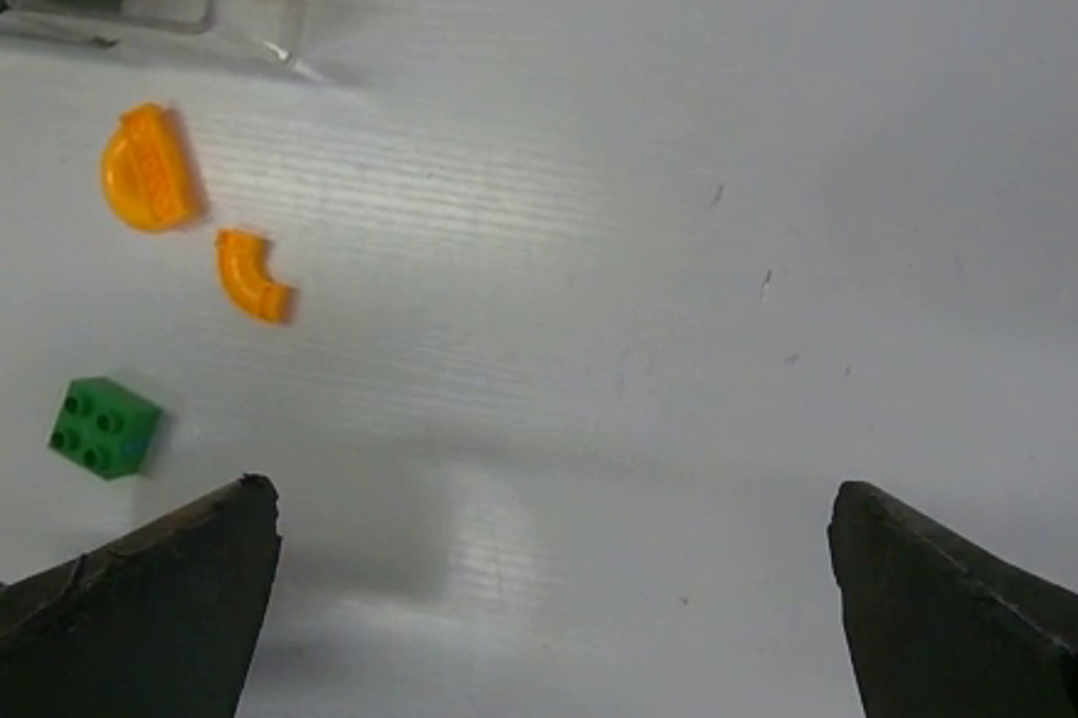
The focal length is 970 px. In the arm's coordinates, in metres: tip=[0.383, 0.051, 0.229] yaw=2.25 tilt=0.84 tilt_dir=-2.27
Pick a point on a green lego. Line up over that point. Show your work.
Green lego: at (107, 423)
Where the gripper would land: (698, 402)
Error right in the picture ~ -0.237 m
Error up in the picture ~ -0.010 m
Picture right, in the arm's axes = (cos(yaw), sin(yaw)) = (cos(2.25), sin(2.25)) = (-0.628, 0.778)
Picture up, in the arm's axes = (-sin(yaw), cos(yaw)) = (-0.778, -0.628)
Move = error right * picture right + error up * picture up = -0.237 * (-0.628, 0.778) + (-0.010) * (-0.778, -0.628) = (0.157, -0.178) m
Target = tip + move = (0.383, 0.051) + (0.157, -0.178) = (0.540, -0.127) m
Distance to move = sqrt(0.157**2 + (-0.178)**2) = 0.237 m
Lined up to begin with (within 0.02 m)? 0.237 >= 0.02, so no
